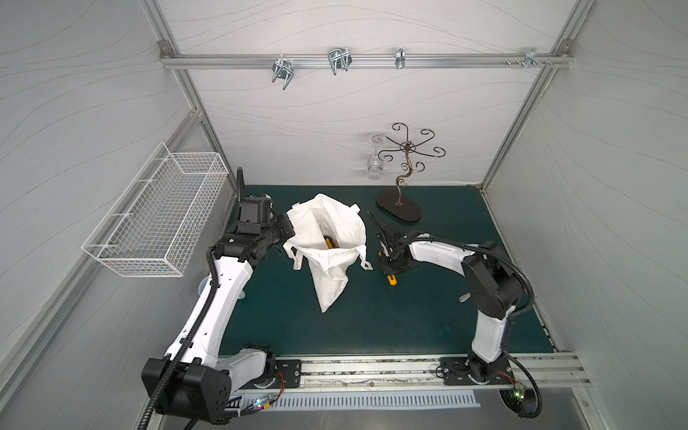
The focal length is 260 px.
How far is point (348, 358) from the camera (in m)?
0.78
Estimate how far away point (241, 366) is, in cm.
53.9
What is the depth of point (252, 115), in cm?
99.9
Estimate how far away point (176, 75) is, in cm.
84.2
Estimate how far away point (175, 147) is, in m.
0.80
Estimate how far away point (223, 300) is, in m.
0.45
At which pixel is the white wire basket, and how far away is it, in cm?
(155, 228), 69.5 cm
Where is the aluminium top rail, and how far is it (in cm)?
(521, 60), 80.4 cm
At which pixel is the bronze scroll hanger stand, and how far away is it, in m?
(389, 201), 1.162 m
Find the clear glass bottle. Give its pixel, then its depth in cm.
(375, 166), 101.6 cm
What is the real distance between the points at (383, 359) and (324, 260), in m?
0.36
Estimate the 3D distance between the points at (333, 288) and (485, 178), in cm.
88.5
